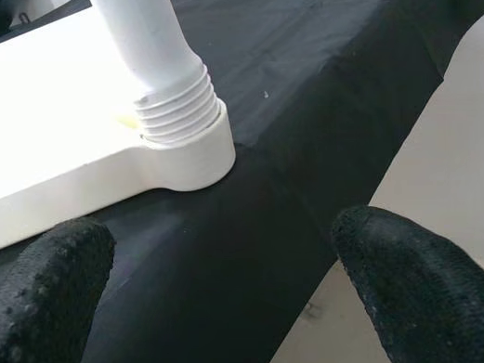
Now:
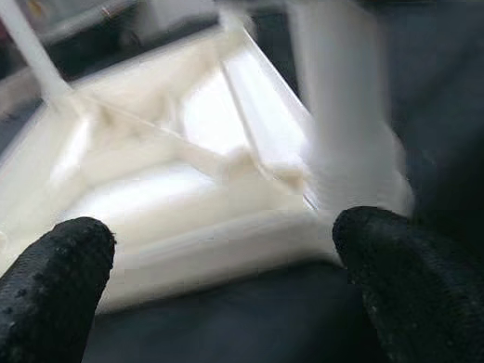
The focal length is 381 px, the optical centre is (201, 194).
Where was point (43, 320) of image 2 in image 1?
on the gripper
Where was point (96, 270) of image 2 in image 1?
on the gripper
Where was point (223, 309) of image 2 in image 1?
hidden
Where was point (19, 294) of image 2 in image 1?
on the gripper
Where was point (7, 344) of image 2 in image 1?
on the gripper
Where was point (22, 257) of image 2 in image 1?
on the gripper
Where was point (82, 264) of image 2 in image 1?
on the gripper
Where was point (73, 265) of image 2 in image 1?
on the gripper
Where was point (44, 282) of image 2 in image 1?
on the gripper
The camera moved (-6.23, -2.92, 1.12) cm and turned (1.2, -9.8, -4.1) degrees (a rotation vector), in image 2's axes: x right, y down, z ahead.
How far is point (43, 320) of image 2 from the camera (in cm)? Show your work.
Match in image 1: it moves with the camera, so can't triangulate
Depth ≈ 6.4 cm
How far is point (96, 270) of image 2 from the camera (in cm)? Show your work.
Match in image 1: it moves with the camera, so can't triangulate
Depth ≈ 8.9 cm
